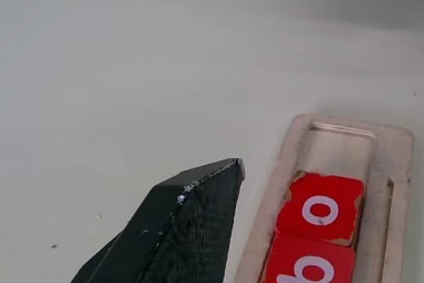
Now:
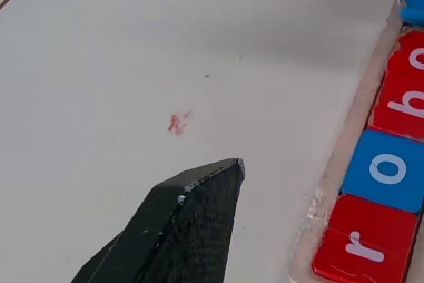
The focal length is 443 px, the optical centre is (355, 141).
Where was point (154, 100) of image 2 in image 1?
out of view
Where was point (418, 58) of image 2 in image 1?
[313, 210]
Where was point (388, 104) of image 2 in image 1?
[278, 278]
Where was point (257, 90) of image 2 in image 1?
hidden
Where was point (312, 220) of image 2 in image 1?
out of view
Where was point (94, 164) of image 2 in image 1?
out of view
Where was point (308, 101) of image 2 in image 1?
hidden
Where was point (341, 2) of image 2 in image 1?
[226, 138]
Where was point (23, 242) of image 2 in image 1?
out of view
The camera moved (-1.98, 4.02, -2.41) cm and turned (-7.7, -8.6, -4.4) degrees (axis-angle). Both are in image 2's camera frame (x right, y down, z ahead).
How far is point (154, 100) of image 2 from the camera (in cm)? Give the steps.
In image 1: out of view, so can't triangulate
Depth ≈ 19.3 cm
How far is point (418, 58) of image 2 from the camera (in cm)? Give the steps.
In image 1: (313, 210)
Lens distortion: small
With the camera's turn undone = (313, 210) rotated by (7.7, 8.6, 4.4) degrees = (377, 149)
Parallax in y = 149 - 58 = 91 px
Pixels from centre = 149 - 141 = 8 px
Depth = (focal length · move down - pixels from centre · move ahead) / parallax = (443 · 4.02 - 8 · (-2.41)) / 91 = (1780.86 - (-19.28)) / 91 = 1800.14 / 91 = 19.8 cm
